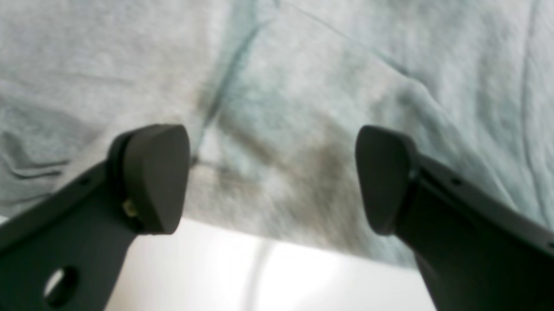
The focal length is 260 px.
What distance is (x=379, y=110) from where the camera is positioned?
152 mm

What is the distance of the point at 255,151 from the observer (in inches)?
6.38

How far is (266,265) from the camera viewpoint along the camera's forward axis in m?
0.165

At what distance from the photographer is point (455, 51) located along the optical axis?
0.477 feet

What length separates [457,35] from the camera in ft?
0.477

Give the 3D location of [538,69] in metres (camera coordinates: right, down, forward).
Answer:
(0.136, -0.045, 0.137)

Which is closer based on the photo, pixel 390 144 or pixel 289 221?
pixel 390 144

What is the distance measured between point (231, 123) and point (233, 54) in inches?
1.74

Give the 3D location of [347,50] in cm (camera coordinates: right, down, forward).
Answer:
(4.1, -6.2, 15.6)

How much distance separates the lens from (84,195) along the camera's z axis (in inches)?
2.43

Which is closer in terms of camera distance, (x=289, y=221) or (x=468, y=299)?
(x=468, y=299)

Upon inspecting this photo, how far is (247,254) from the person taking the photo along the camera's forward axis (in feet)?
0.549

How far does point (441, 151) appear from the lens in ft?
0.483

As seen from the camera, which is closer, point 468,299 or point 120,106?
point 468,299

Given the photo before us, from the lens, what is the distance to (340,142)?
154 millimetres

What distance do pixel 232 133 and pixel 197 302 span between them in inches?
4.59

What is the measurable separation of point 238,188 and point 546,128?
0.171m

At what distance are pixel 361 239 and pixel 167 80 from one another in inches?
6.32

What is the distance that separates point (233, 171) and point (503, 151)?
0.498 ft

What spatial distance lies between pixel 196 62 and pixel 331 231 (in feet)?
0.451

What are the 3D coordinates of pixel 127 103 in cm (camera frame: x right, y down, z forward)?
(-10.3, -3.6, 17.7)
